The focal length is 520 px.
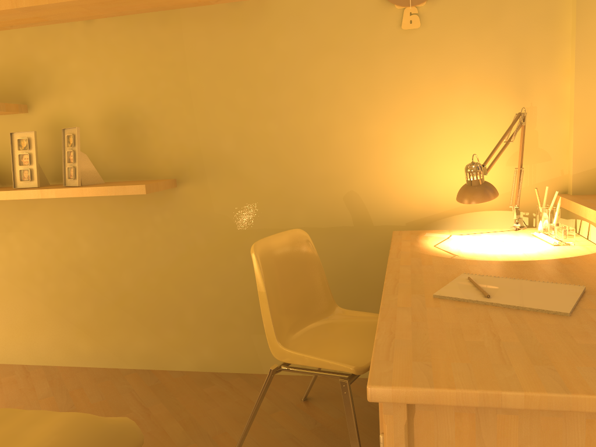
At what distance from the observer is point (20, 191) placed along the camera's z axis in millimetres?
2301

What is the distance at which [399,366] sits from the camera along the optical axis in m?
0.90

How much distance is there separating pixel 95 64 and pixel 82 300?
1.19 m

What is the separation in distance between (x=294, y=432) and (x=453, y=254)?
3.08 feet

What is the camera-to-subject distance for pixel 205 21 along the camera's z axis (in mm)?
2304

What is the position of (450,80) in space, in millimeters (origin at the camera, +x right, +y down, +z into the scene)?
(629, -591, 2133)

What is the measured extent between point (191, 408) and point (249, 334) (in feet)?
1.44

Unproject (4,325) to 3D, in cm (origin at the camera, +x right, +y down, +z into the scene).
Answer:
(-160, 55, 281)

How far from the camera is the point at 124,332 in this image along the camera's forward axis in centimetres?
266

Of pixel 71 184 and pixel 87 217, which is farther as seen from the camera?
pixel 87 217

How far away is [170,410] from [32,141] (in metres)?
1.39

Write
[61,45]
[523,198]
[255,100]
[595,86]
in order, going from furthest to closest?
[61,45], [255,100], [523,198], [595,86]

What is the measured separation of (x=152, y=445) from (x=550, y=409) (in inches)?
64.1

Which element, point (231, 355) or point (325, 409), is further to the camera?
point (231, 355)

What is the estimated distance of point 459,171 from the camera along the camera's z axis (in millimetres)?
2184

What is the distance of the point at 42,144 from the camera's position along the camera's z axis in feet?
8.45

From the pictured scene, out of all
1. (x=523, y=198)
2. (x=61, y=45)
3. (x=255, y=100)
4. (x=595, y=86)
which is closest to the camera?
(x=595, y=86)

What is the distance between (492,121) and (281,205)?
97cm

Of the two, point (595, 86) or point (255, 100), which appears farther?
point (255, 100)

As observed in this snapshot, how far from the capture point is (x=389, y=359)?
0.93 meters

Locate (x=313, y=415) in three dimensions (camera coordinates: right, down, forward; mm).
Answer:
(63, 791, 2123)

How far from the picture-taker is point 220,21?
2289 millimetres

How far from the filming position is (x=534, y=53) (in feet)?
6.73
